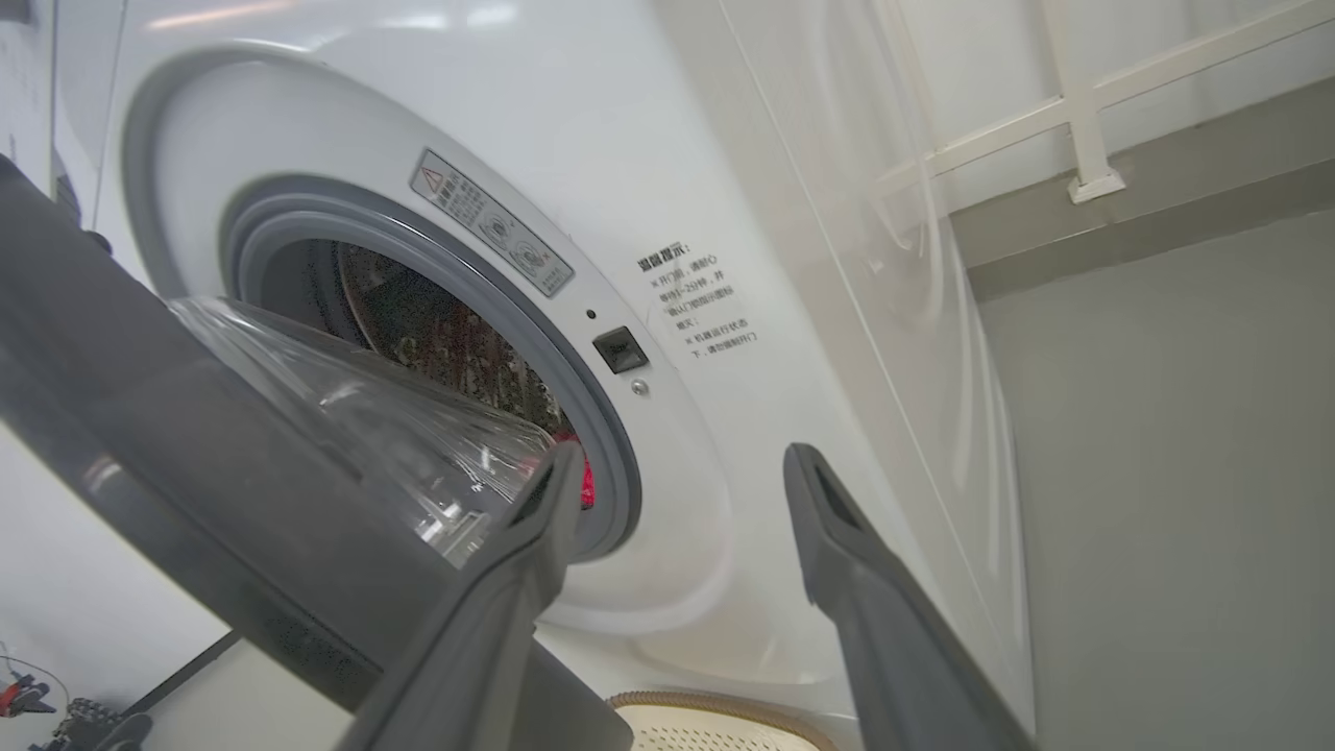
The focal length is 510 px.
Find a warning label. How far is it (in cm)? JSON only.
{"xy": [442, 184], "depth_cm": 22.8}
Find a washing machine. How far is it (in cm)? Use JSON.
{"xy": [581, 173], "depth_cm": 17.8}
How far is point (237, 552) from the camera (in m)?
0.13
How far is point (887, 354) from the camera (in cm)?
25.2
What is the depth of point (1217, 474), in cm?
49.9
